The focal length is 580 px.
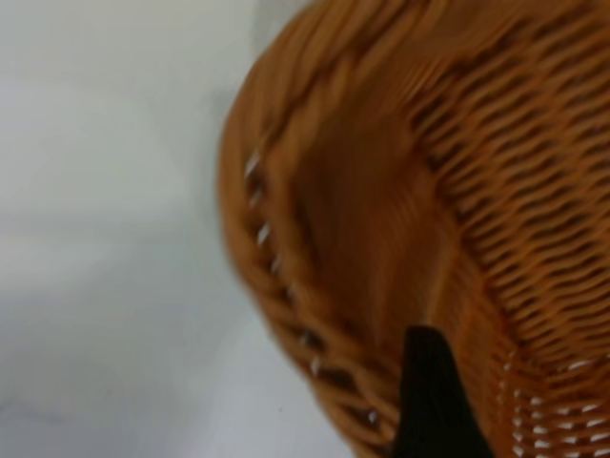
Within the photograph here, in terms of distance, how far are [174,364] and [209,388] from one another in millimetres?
19

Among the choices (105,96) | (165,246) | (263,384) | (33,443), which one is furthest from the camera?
(33,443)

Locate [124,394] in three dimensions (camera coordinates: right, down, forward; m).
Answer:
(-0.082, 0.070, 0.259)

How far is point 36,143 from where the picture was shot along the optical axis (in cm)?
20.8

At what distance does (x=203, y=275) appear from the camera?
0.229 metres

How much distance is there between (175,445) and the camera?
0.271 m

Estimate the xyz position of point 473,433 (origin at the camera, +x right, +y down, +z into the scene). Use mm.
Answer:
(24, 29, 88)

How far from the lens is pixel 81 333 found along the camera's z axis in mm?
245

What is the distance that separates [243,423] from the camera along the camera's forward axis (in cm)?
26.2

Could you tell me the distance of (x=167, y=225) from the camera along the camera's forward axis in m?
0.220

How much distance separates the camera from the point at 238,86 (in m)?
0.194

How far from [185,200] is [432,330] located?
12.1 cm

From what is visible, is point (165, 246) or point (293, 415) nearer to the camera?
point (165, 246)

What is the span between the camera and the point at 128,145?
20.6 cm

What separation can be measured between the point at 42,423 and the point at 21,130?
0.140m

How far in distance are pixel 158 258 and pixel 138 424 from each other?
0.289ft

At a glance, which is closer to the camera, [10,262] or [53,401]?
[10,262]

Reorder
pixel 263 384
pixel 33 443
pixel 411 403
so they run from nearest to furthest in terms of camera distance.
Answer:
pixel 411 403
pixel 263 384
pixel 33 443

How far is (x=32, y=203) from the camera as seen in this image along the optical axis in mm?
219

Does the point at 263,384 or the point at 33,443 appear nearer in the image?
the point at 263,384

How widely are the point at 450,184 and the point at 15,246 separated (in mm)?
166

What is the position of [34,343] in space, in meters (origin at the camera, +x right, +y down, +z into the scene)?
(-0.117, 0.045, 0.249)

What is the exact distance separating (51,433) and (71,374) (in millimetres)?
39
